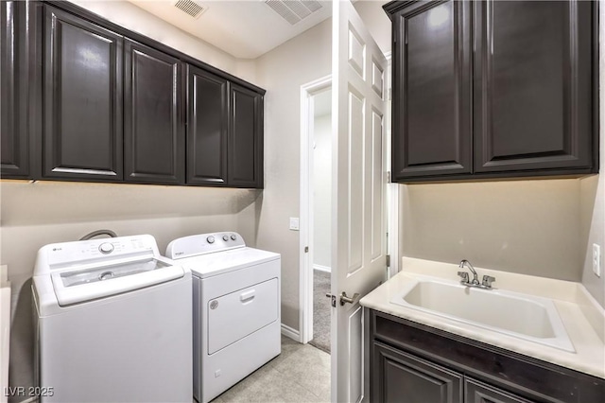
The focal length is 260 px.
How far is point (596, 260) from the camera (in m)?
1.020
